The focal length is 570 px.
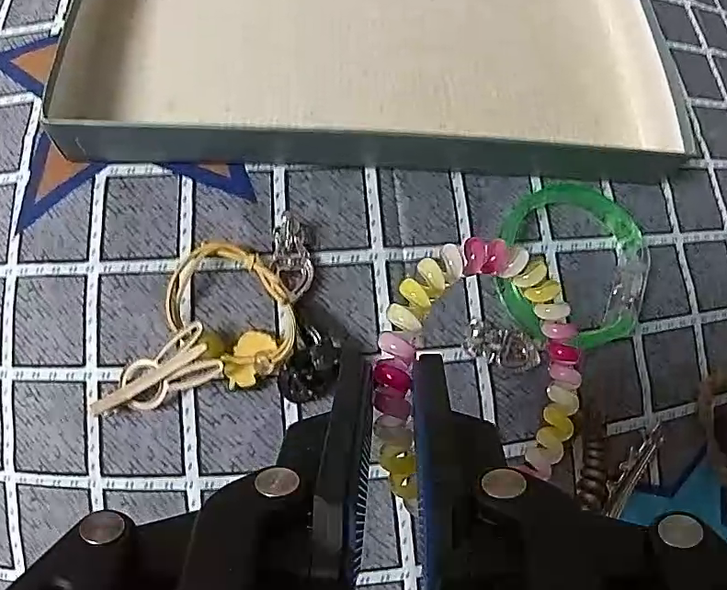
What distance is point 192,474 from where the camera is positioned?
7.91 inches

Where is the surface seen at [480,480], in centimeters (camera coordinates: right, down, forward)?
(1.7, 2.8, 8.2)

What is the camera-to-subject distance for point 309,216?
0.761 feet

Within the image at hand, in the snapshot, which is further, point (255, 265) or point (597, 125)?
point (597, 125)

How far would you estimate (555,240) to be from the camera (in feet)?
0.81

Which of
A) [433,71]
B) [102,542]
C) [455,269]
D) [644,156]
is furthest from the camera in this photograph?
[433,71]

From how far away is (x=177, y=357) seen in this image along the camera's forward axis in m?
0.20

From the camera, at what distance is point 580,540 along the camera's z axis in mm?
68

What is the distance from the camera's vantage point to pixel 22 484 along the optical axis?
188mm

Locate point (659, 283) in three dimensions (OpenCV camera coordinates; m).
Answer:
(0.143, -0.003, 0.249)

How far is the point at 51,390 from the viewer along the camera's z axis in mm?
199

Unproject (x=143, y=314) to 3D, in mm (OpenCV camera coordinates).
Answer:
(-86, 9, 212)

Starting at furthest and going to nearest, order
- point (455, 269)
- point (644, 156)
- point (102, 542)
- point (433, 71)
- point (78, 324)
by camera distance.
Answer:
point (433, 71) → point (644, 156) → point (78, 324) → point (455, 269) → point (102, 542)

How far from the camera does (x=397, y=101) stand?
0.25 metres

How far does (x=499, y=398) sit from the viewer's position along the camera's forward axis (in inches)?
8.84

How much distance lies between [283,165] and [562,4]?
191 millimetres

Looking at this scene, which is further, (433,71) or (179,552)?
(433,71)

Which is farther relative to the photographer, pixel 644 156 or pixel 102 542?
pixel 644 156

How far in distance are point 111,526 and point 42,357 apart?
0.525ft

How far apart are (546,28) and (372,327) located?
0.627ft

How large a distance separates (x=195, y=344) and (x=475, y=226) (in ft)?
0.42

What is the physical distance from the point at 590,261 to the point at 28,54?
0.960ft

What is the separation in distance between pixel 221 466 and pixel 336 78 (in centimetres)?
17.3
